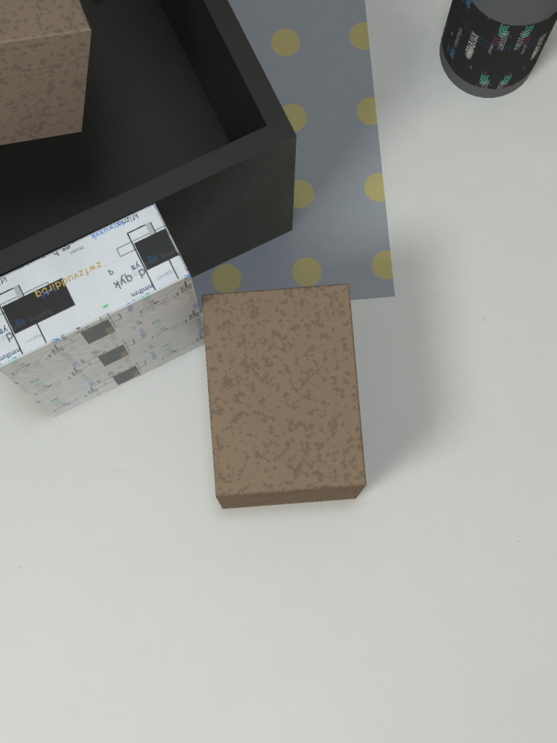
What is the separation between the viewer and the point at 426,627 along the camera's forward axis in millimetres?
796

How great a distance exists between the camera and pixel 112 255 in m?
0.652

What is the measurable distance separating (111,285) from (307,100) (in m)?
0.243

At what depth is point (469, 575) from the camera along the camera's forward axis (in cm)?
80.1

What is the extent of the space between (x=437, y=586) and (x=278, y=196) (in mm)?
230

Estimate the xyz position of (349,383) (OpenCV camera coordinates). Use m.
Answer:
(0.035, 0.006, 0.720)

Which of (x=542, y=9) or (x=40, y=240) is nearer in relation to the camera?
(x=40, y=240)

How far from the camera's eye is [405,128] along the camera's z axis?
2.758 ft

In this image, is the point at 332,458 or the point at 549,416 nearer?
the point at 332,458

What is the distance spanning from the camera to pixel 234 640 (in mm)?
795

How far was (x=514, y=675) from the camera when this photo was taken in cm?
79.2

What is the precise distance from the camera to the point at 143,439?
812mm

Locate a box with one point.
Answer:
[98, 313]

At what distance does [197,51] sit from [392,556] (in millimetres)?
293

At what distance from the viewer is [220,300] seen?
2.383 feet

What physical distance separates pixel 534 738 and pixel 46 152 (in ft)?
1.387

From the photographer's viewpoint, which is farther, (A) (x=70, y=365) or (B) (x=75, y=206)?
(B) (x=75, y=206)

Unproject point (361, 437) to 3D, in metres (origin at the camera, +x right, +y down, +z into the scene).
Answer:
(0.041, 0.032, 0.716)
